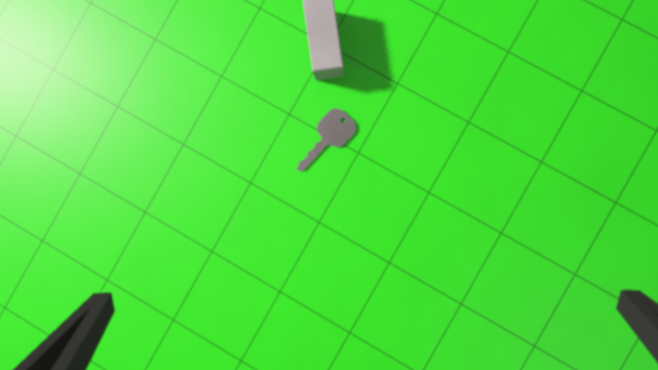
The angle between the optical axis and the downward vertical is 3 deg.
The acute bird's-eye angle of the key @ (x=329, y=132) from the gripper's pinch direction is 47 deg.
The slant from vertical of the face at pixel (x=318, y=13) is 90 deg.
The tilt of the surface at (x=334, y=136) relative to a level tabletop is 0 deg.
